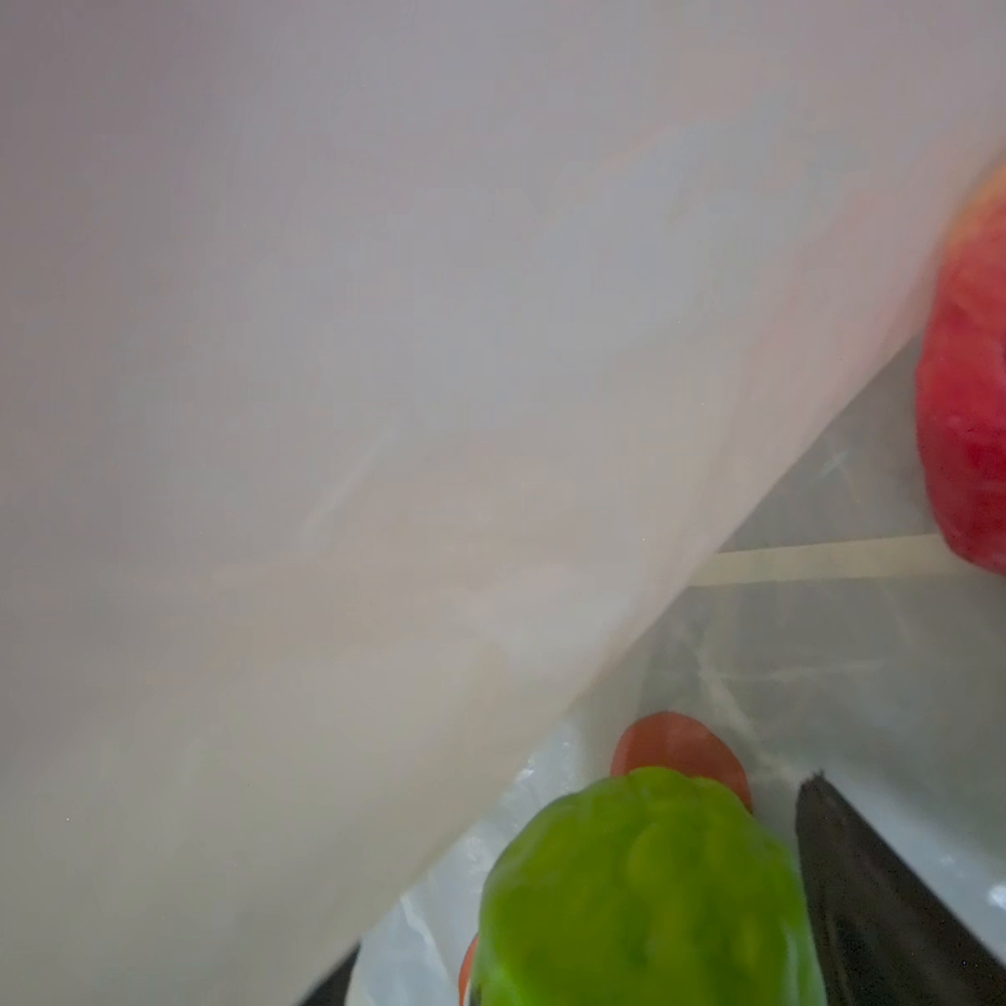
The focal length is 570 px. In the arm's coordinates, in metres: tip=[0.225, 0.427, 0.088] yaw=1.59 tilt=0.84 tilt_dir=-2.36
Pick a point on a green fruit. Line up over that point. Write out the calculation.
Green fruit: pixel (643, 892)
Spot straight below the gripper: (735, 713)
Error right in the picture ≈ 0.005 m, ignoring height (the point only appears left of the landing spot because of the viewpoint)
Error up in the picture ≈ -0.016 m
Picture right, in the arm's axes = (cos(yaw), sin(yaw)) = (cos(1.59), sin(1.59)) = (-0.019, 1.000)
Picture up, in the arm's axes = (-sin(yaw), cos(yaw)) = (-1.000, -0.019)
Move = error right * picture right + error up * picture up = 0.005 * (-0.019, 1.000) + (-0.016) * (-1.000, -0.019) = (0.016, 0.005) m
New position = tip + move = (0.225, 0.427) + (0.016, 0.005) = (0.241, 0.432) m
Distance to move = sqrt(0.016^2 + 0.005^2) = 0.017 m
Lined up already (within 0.02 m)? 0.017 < 0.02, so yes
